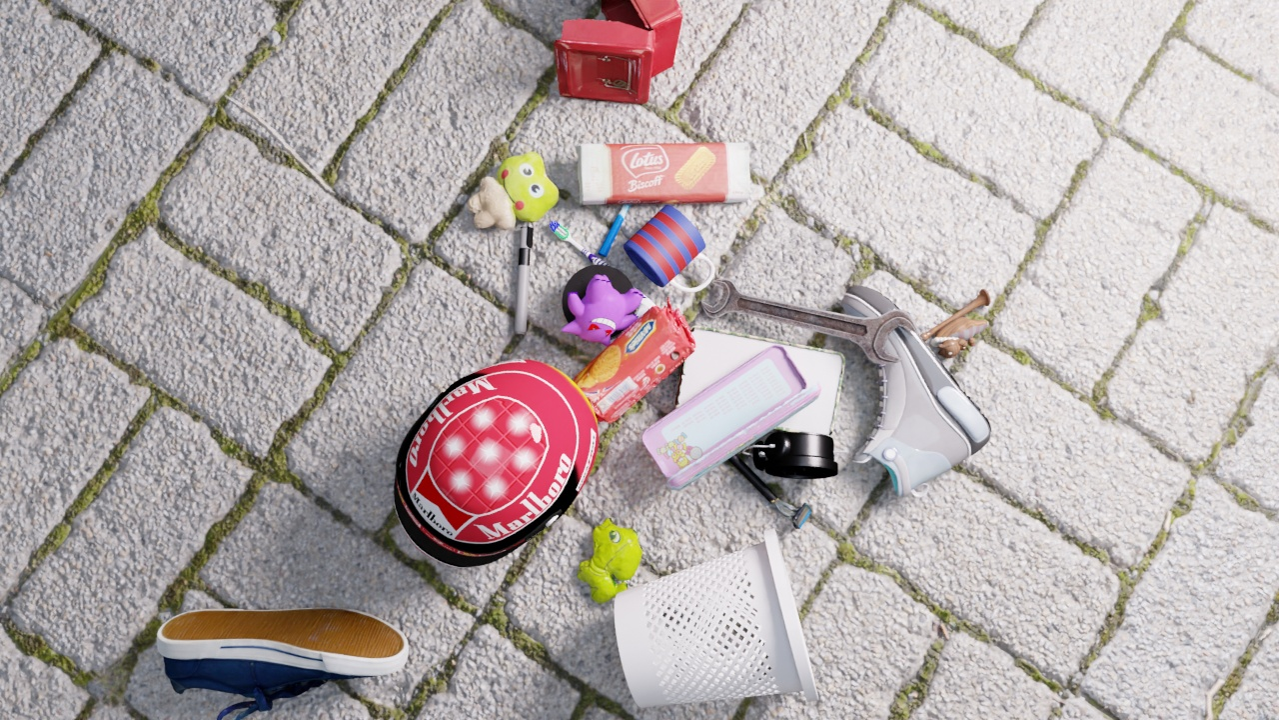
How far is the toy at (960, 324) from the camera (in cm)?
118.1
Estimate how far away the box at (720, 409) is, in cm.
109.1
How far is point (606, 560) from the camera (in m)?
1.123
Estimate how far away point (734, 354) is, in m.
1.139
